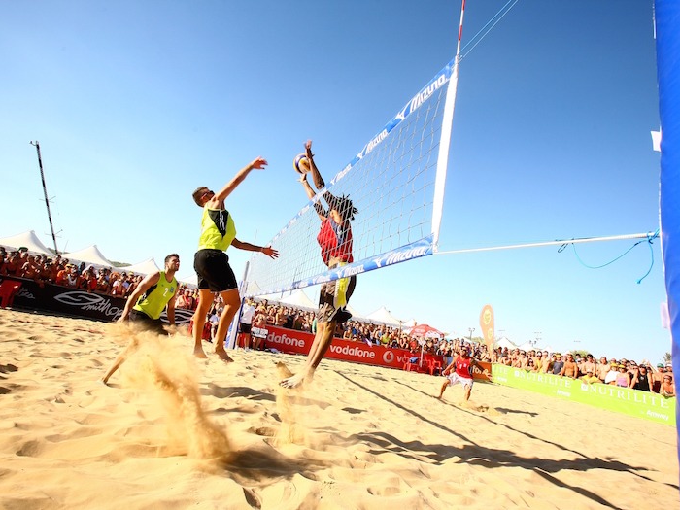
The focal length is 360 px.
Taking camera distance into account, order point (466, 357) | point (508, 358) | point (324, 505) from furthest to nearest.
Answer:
point (508, 358)
point (466, 357)
point (324, 505)

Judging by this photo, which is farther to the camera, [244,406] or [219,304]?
[219,304]

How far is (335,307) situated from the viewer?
3.30 metres

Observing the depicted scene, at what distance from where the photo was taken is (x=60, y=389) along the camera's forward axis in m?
2.95

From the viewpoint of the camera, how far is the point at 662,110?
131cm

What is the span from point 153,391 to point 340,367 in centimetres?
788

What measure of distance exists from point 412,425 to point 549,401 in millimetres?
9825

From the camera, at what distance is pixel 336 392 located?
5004mm

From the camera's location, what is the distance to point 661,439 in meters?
7.22

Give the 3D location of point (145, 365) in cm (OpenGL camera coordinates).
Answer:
(-129, -73, -239)

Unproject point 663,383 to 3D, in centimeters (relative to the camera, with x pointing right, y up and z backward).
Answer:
(1003, -396, -1081)

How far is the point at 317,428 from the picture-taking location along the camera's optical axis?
9.71 ft

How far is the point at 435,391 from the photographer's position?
8.79m

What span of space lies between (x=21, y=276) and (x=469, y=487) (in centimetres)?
1302

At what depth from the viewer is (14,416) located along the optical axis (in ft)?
7.19

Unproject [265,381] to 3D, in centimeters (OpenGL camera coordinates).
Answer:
(-99, -168, -477)

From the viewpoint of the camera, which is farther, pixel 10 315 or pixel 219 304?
pixel 219 304

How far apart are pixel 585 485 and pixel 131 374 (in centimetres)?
384

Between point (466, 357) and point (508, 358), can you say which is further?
point (508, 358)

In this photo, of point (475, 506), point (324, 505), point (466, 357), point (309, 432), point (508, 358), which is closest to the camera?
point (324, 505)

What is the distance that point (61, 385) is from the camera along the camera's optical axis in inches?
121

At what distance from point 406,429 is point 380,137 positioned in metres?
3.00

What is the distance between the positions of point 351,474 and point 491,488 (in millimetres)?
1001
